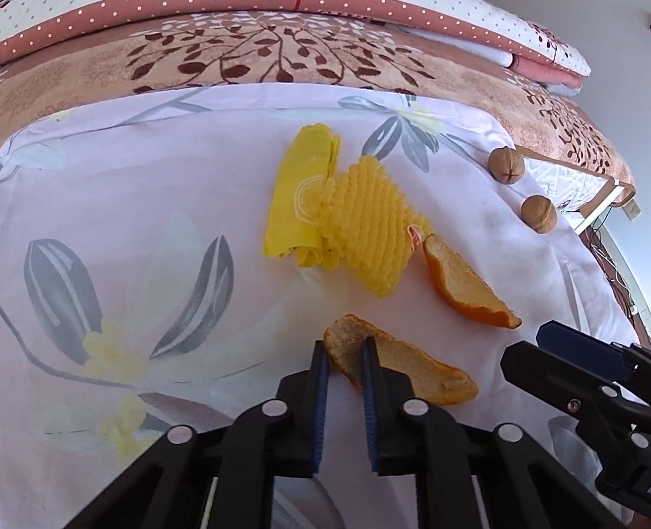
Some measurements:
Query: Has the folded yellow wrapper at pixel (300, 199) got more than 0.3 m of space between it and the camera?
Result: no
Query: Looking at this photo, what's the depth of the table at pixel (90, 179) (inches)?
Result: 6.0
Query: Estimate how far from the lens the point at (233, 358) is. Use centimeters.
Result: 12.2
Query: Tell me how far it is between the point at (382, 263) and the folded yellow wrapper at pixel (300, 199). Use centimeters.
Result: 4.7
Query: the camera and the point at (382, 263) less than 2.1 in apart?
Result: no
